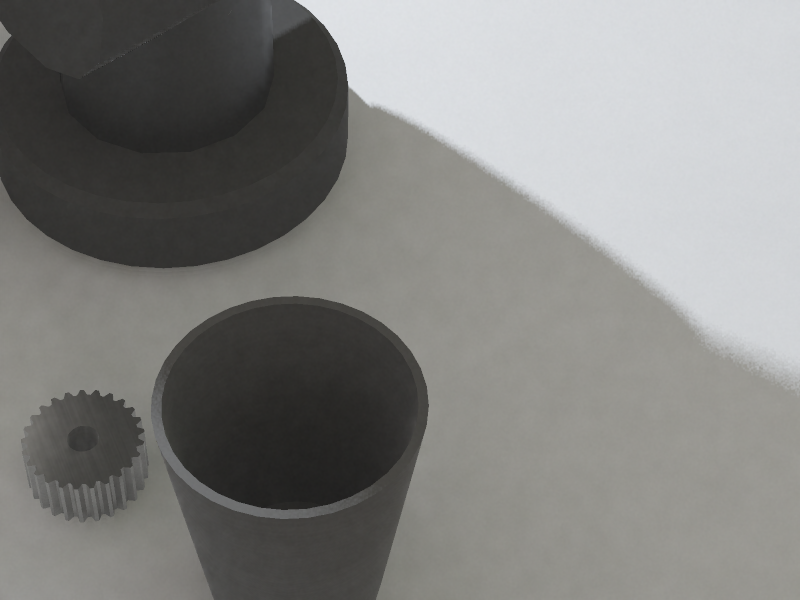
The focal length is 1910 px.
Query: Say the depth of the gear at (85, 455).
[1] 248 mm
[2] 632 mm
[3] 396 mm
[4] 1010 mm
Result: 2
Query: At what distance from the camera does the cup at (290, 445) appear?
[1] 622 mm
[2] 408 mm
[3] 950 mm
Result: 1
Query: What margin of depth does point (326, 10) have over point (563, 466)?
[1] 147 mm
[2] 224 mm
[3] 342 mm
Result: 1
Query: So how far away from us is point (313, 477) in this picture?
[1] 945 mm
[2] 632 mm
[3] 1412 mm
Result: 2
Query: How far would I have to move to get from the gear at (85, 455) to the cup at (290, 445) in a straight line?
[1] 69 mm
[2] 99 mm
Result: 1
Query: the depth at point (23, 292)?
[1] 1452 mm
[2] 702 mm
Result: 2
